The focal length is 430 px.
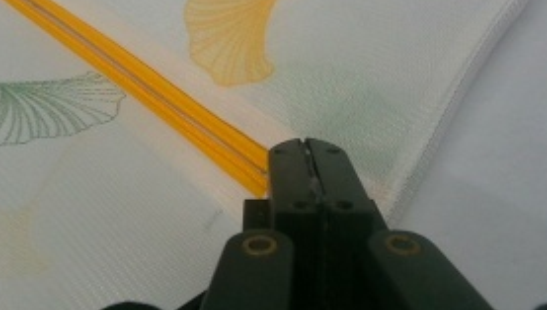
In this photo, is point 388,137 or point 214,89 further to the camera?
point 214,89

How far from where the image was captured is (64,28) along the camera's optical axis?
0.514ft

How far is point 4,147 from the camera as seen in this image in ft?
0.455

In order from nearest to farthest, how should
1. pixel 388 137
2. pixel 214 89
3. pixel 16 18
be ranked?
1. pixel 388 137
2. pixel 214 89
3. pixel 16 18

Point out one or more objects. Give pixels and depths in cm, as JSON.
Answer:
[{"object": "strip", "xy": [117, 64], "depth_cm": 13.4}]

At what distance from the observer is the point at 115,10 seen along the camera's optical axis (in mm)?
152

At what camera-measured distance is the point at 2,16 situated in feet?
0.562

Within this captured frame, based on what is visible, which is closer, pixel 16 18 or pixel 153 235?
pixel 153 235

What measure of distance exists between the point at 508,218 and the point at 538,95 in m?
0.029

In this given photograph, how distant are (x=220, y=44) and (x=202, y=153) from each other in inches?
1.29

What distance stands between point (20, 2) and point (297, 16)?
11.8 cm

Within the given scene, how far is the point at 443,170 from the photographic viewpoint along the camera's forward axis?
9.0 cm

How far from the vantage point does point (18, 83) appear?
0.151m

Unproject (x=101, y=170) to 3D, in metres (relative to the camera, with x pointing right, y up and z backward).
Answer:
(-0.047, -0.004, -0.117)

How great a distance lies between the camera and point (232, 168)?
102mm

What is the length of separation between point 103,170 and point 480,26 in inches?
3.99

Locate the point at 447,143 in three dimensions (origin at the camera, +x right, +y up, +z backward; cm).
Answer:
(3.5, 0.2, -8.7)

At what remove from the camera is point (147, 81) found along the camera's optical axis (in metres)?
0.125
